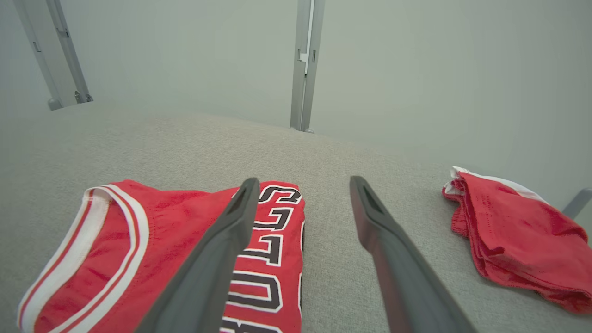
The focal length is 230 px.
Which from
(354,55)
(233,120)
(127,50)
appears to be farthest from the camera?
(127,50)

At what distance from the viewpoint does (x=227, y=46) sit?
30.00 inches

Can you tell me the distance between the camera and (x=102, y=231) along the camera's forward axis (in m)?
0.22

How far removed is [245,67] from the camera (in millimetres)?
784

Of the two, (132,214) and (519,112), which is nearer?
(132,214)

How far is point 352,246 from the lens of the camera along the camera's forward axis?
24.6 centimetres

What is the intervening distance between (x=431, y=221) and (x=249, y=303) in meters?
0.24

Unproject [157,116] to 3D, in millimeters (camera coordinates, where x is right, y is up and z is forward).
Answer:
(-303, 110, 498)

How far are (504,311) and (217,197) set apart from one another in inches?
11.57

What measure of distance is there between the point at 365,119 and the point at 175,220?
2.256 ft

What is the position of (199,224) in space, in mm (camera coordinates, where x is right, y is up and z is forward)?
(-89, -54, 211)

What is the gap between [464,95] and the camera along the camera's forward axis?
0.65 m

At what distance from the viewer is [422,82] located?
0.67 meters

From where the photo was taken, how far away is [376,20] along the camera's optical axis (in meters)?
0.62

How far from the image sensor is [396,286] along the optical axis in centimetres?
6.3

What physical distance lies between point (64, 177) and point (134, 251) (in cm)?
21.6

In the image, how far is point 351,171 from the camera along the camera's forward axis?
0.37 m

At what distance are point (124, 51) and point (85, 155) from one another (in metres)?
0.76

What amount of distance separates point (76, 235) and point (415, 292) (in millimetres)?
281

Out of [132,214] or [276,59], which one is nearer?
[132,214]

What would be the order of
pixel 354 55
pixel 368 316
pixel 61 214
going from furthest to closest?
pixel 354 55
pixel 61 214
pixel 368 316

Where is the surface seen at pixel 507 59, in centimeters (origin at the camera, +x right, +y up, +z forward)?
(55.7, 28.2, 57.9)

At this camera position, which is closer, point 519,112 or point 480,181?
point 480,181
